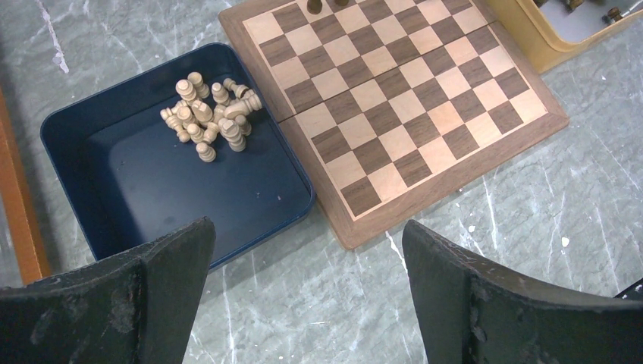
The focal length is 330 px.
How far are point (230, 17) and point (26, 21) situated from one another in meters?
0.23

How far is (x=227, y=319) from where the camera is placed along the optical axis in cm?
31.1

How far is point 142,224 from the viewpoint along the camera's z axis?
32.2cm

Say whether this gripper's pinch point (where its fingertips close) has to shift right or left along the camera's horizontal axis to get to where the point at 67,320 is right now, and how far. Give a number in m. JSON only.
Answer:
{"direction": "left", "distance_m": 0.044}

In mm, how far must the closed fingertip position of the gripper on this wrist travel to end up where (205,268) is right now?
48

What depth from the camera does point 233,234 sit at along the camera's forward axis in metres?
0.33

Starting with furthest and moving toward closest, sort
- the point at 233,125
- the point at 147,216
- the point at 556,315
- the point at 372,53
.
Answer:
the point at 372,53 → the point at 147,216 → the point at 233,125 → the point at 556,315

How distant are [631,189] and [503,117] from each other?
181 millimetres

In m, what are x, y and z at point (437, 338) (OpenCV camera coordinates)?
(0.037, 0.049, 0.103)

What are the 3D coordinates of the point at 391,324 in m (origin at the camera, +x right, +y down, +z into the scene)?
(0.070, 0.139, 0.322)

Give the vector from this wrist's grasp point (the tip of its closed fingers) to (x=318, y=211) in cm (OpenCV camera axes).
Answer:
(0.4, 1.1, 19.0)

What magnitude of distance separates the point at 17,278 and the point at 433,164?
1.346ft

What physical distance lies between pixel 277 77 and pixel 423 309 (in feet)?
0.93

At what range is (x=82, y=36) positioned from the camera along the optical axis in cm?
35.9

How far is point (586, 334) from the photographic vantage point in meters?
0.05

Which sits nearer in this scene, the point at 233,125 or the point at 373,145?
the point at 233,125

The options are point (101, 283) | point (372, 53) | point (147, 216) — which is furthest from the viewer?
point (372, 53)

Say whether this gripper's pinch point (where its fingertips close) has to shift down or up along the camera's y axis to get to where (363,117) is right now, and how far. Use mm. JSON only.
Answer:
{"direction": "up", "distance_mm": 86}

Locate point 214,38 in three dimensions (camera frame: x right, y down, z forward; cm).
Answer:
(-12.1, -16.6, 37.1)

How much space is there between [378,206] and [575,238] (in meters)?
0.23

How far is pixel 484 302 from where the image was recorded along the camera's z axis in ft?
0.24

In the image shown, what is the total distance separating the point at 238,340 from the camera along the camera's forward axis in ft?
1.01

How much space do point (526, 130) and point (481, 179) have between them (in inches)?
2.72

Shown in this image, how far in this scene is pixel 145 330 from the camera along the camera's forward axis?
9.2 cm

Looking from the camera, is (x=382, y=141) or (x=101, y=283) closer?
(x=101, y=283)

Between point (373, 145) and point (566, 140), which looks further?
point (566, 140)

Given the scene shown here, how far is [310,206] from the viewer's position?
288 millimetres
